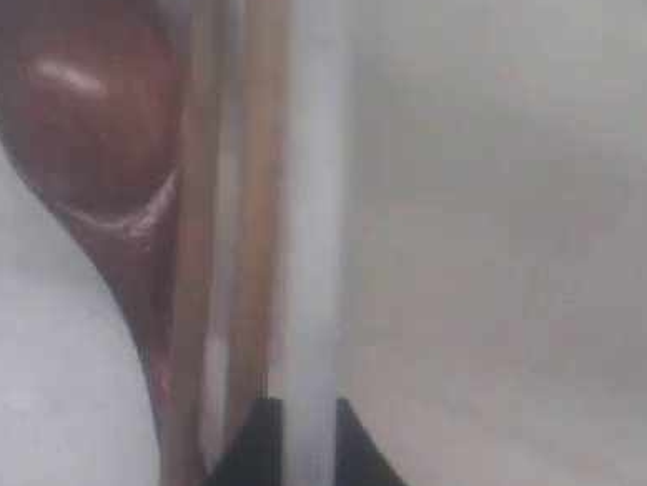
The camera is separated from the spot at x=463, y=15 by 15.6 centimetres.
The camera is separated from the spot at x=463, y=133 by 16.3 centimetres.
The camera is separated from the spot at x=572, y=248 by 16.1 centimetres.
The camera is separated from the spot at x=637, y=148 by 15.2 centimetres.
